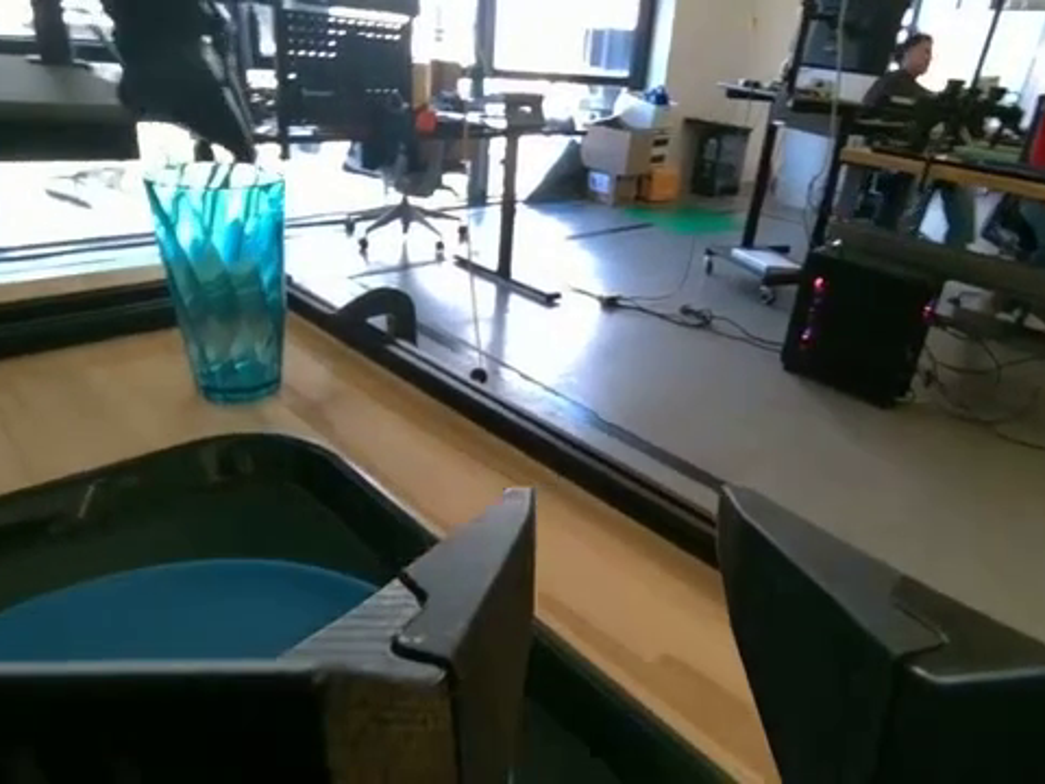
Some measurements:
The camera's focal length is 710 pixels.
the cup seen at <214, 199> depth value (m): 0.46
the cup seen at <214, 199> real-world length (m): 0.17
